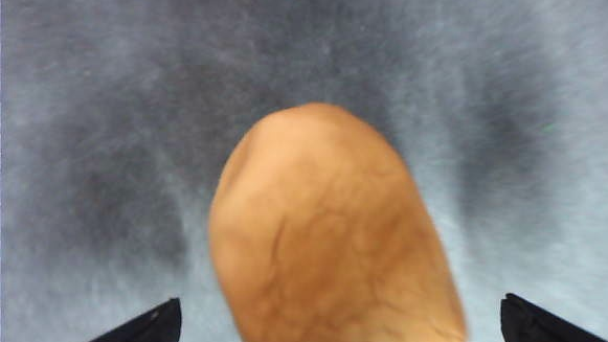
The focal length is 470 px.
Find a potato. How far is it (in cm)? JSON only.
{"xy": [337, 279], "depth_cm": 11.0}
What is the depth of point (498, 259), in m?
0.171
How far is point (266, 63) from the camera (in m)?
0.155
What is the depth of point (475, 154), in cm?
16.6
